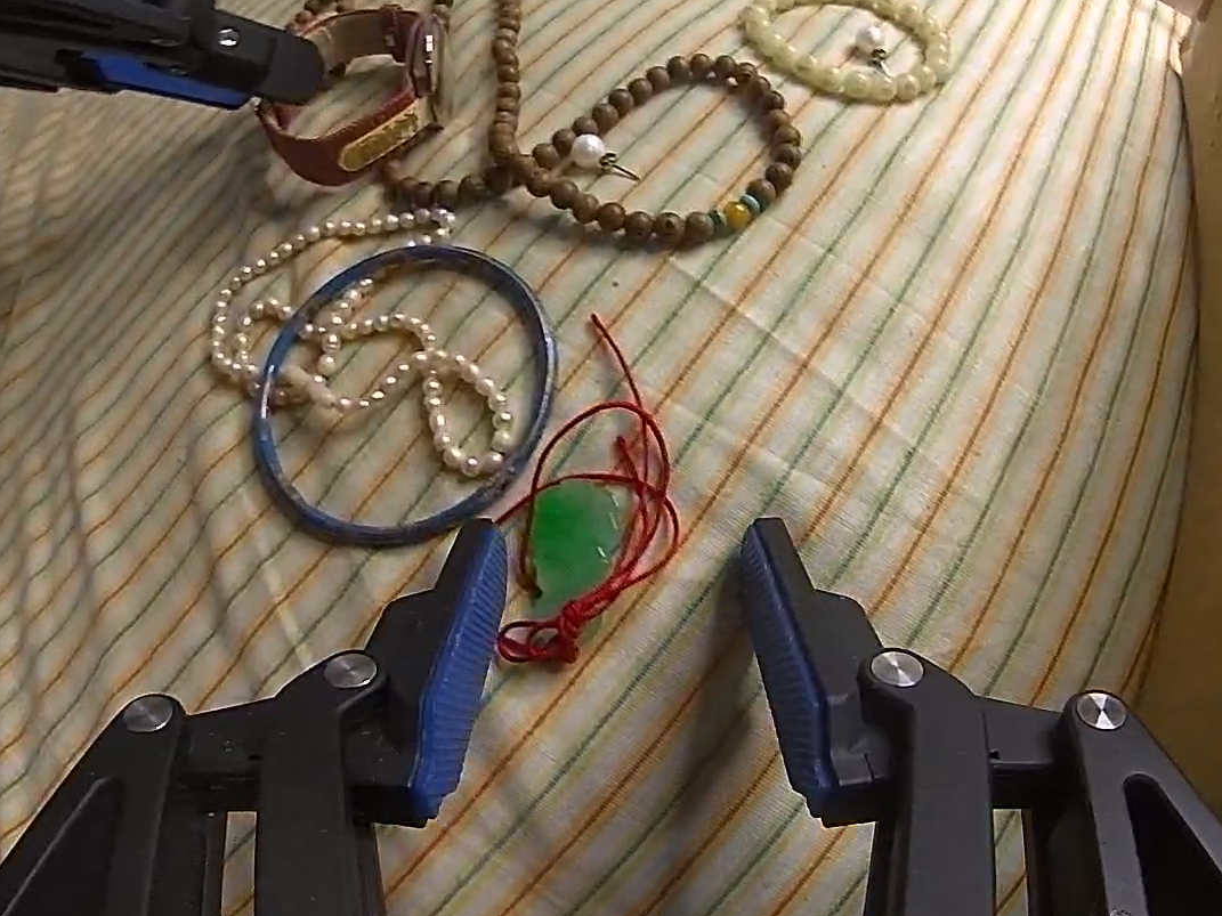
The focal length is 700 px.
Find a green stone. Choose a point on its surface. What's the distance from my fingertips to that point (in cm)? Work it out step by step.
Where the fingertips would meet: pixel (629, 549), depth: about 12.9 cm
Green stone: pixel (577, 521), depth: about 12.7 cm
Ahead = object depth - fingertip depth = 12.7 - 12.9 = -0.2 cm
Right of the fingertips: about -0.9 cm
Down from the fingertips: about -0.6 cm
Straight-line distance = sqrt(ahead^2 + right^2 + down^2) = sqrt((-0.2)^2 + (-0.9)^2 + (-0.6)^2) = 1.1 cm
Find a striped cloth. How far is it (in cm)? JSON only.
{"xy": [938, 362], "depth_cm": 13.4}
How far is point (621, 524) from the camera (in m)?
0.126
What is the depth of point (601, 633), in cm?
11.8
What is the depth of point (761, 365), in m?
0.138
